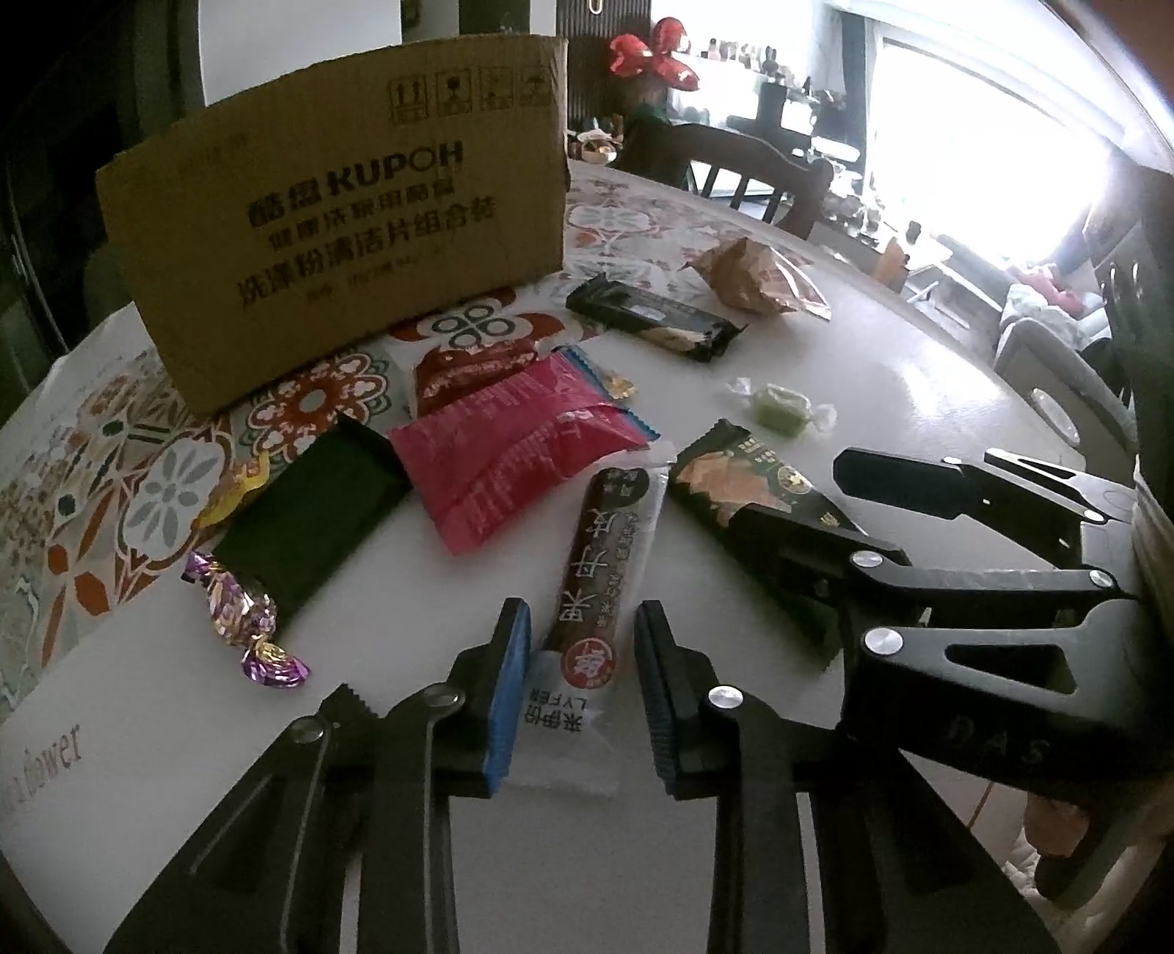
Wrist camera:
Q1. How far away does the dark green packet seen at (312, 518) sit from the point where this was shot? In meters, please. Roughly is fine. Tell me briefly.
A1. Depth: 0.14 meters.

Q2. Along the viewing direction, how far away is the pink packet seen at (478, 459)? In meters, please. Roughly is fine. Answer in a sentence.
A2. I'd say 0.14 meters.

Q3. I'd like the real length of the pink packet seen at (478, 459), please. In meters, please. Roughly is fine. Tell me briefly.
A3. Best guess, 0.07 meters.

